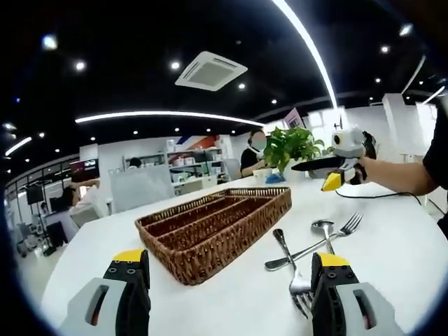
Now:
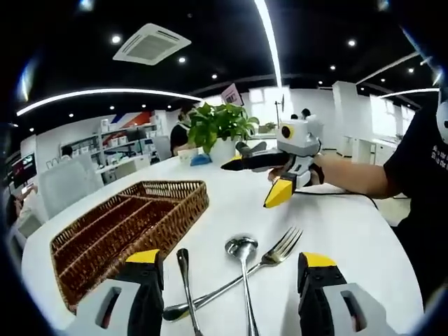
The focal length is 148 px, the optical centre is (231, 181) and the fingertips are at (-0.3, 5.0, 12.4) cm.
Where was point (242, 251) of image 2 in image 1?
[324, 226]
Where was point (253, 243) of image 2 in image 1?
[331, 222]
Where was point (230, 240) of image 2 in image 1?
[314, 221]
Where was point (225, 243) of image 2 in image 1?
[312, 223]
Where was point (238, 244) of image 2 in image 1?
[320, 222]
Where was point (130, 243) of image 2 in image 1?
[229, 225]
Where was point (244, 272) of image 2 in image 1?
[327, 236]
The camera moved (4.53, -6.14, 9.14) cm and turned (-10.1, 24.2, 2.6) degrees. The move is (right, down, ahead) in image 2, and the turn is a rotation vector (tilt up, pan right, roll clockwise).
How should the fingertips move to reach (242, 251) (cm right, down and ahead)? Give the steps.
Same point in image 1: (324, 226)
Lens distortion: noticeable, but triangulation still works here
With the camera's turn undone = (324, 226) rotated by (10.1, -24.2, -2.6) degrees = (251, 192)
Parallax in y = 192 - 251 = -59 px
Pixels from centre = 192 - 181 = 11 px
Depth = (focal length * move down - pixels from centre * move ahead) / parallax = (148 * (-6.14) - 11 * 9.14) / (-59) = (-908.72 - 100.54) / (-59) = -1009.26 / (-59) = 17.1 cm
Right of the camera ~ 1.3 cm
Down from the camera ~ 8.9 cm
From the fingertips = (right, down, depth) - fingertips = (1.3, 8.9, 17.1) - (-0.3, 5.0, 12.4) = (1.6, 3.9, 4.7) cm
Between the fingers? no
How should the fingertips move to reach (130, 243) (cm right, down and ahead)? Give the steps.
Same point in image 1: (229, 225)
Lens distortion: too large to triangulate
Depth ~ 19.8 cm
Right of the camera ~ -17.8 cm
Down from the camera ~ 10.9 cm
From the fingertips = (right, down, depth) - fingertips = (-17.8, 10.9, 19.8) - (-0.3, 5.0, 12.4) = (-17.5, 5.9, 7.4) cm
Between the fingers? no
